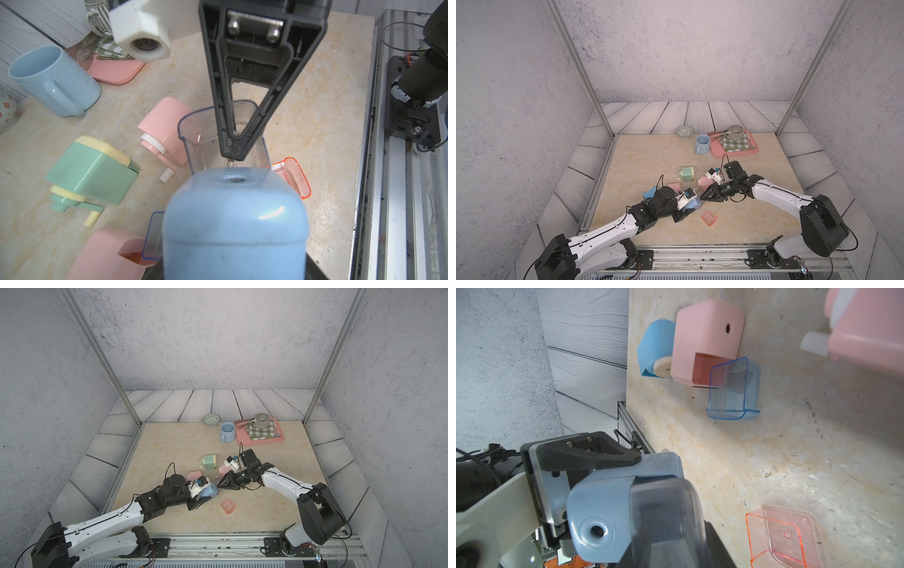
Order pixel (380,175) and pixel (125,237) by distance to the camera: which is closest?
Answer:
Pixel (125,237).
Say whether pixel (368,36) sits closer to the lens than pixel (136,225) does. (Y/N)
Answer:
N.
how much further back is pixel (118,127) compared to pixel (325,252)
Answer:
107 mm.
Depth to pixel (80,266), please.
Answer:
151 mm.
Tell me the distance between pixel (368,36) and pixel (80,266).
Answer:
659 mm.
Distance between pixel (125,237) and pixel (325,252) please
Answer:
233 mm.
